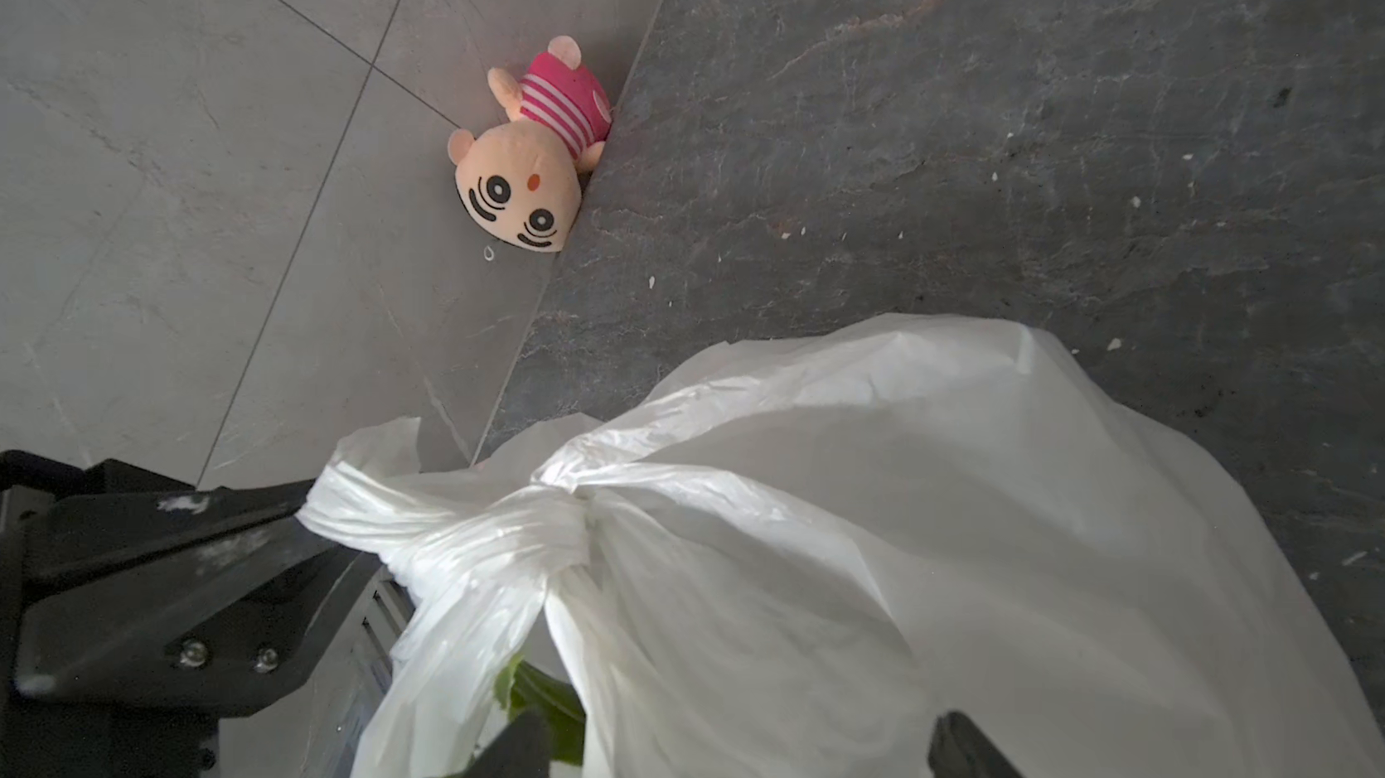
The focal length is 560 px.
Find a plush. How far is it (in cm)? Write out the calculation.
Pixel: (520, 169)
Opposite edges: (490, 233), (569, 37)
Apparent span = √((569 − 490)² + (233 − 37)²) = 211 px
Physical span ≈ 18.9 cm
Depth = focal length × physical span / apparent span = 560 × 18.9 / 211 = 50.2 cm
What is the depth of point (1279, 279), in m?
0.23
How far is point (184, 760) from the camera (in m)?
0.16
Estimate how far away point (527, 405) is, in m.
0.54
